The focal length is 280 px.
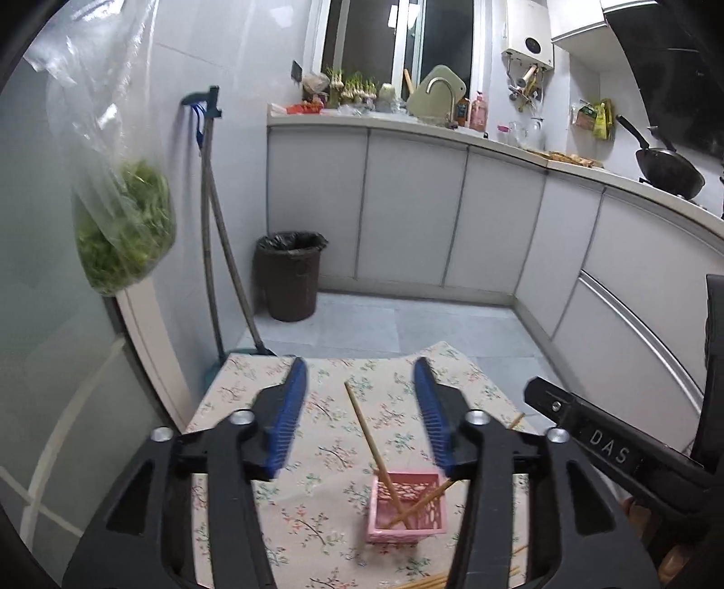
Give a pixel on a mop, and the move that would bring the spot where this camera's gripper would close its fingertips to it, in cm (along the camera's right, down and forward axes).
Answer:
(222, 226), offset (-30.8, -18.8, 42.1)

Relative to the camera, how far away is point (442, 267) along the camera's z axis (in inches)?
47.75

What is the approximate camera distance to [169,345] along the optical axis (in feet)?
1.17

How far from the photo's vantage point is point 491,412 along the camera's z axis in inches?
16.95

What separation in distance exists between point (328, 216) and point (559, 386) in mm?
1149

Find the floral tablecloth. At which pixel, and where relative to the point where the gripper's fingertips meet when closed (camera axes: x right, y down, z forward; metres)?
(326,435), offset (-0.052, 0.174, 0.248)

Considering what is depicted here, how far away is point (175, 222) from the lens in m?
0.19

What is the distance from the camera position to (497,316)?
4.069 feet

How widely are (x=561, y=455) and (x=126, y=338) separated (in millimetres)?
415

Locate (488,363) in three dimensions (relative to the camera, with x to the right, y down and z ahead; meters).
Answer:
(0.475, 0.251, 0.948)

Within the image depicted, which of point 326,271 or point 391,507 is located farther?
point 326,271

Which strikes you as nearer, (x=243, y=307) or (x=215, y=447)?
(x=215, y=447)

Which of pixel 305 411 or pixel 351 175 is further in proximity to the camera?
pixel 351 175

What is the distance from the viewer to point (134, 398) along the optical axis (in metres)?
0.28

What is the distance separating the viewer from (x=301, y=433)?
37.8 centimetres

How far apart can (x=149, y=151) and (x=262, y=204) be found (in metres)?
0.69

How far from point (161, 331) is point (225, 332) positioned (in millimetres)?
511

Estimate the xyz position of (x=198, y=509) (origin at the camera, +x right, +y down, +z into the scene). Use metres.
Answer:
(-0.213, 0.279, 0.235)

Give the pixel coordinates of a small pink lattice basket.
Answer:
[407,510]

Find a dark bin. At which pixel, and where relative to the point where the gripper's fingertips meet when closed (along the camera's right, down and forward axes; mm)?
(290, 277), offset (-253, -102, 837)

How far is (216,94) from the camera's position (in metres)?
0.36
